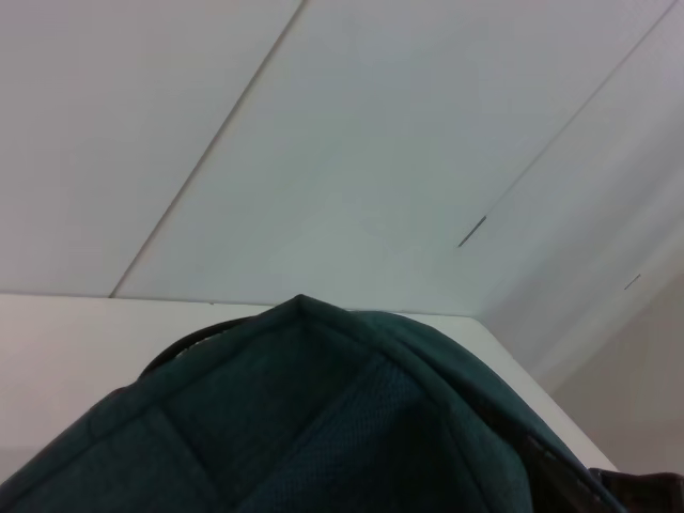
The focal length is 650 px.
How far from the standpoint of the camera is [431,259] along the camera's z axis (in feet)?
2.227

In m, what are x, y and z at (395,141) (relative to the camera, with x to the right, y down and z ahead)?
(0.046, -0.089, 0.490)

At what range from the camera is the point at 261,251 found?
0.493 meters

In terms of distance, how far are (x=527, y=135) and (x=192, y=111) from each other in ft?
1.160

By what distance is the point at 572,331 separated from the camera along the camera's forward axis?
4.262 ft

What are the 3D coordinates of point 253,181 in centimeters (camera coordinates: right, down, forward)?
(-5.4, -5.2, 43.1)

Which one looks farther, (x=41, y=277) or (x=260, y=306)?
(x=260, y=306)

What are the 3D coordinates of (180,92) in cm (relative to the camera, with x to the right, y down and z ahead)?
(-8.2, -8.9, 34.6)

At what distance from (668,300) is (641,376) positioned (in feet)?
0.642

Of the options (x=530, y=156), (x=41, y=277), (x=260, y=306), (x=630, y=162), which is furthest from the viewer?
(x=630, y=162)

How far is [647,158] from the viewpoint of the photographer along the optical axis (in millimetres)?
831

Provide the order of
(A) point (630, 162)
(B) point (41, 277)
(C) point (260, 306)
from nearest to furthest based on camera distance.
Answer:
(B) point (41, 277) → (C) point (260, 306) → (A) point (630, 162)

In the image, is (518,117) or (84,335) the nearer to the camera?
(84,335)

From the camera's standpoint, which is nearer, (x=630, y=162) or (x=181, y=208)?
(x=181, y=208)

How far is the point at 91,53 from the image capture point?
0.998 ft

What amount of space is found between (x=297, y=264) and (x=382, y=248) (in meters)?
0.098

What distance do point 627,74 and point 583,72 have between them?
8.3 cm

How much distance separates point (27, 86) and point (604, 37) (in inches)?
18.23

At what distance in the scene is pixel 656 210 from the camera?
3.366 ft

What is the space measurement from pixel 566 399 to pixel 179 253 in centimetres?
146.6

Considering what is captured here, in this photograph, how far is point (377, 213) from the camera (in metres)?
0.550

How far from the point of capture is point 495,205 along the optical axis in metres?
0.673

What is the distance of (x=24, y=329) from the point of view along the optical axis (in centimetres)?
37.2
